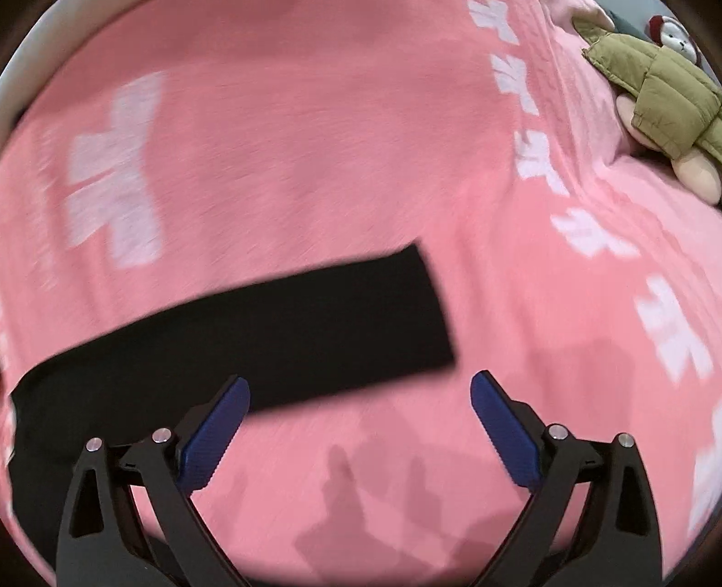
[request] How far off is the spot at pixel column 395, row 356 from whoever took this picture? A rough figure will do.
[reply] 18 centimetres
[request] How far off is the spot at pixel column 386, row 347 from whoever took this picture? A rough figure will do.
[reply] 18 centimetres
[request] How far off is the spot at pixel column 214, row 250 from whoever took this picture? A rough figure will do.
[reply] 26 centimetres
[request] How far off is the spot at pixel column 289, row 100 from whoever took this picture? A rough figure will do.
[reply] 25 centimetres
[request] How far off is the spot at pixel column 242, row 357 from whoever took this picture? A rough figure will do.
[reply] 21 centimetres
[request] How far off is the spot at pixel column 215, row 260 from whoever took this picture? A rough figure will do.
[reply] 26 centimetres
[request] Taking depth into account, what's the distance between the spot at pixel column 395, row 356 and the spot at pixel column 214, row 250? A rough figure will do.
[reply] 21 centimetres
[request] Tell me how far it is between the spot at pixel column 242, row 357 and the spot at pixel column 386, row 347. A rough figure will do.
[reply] 11 centimetres
